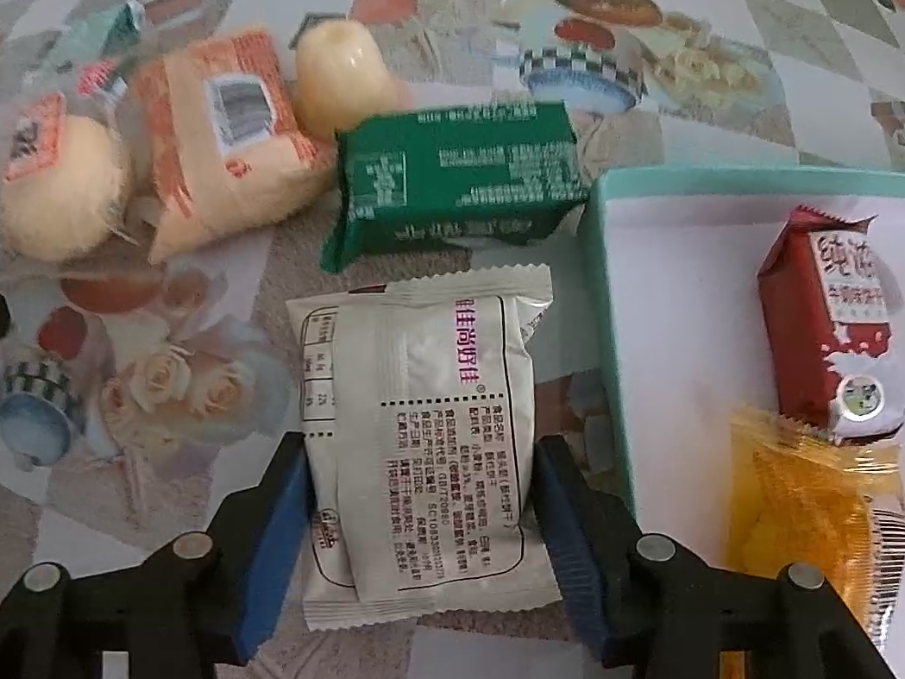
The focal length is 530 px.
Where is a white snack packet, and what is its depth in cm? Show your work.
Location: (415, 373)
Edges: (308, 453), (533, 442)
Size in pixels = √((533 − 308)² + (453 − 442)²) = 225 px
True size ≈ 4.8 cm
Distance = focal length × true size / size in pixels = 530 × 4.8 / 225 = 11.3 cm
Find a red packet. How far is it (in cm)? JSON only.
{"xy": [822, 298], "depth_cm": 12.2}
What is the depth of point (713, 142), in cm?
17.6
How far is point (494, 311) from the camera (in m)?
0.117
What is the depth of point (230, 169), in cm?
15.0
